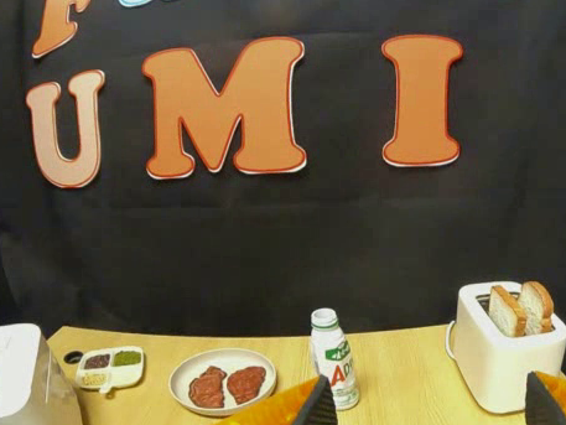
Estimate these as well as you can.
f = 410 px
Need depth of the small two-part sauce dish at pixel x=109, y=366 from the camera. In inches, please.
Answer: 29.1 in
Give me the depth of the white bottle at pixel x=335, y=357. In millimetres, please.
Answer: 521 mm
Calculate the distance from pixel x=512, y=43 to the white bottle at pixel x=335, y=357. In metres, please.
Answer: 0.748 m
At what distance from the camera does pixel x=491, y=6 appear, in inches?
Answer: 24.7 in
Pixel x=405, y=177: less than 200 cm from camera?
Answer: yes
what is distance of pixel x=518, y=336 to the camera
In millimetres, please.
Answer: 406 mm
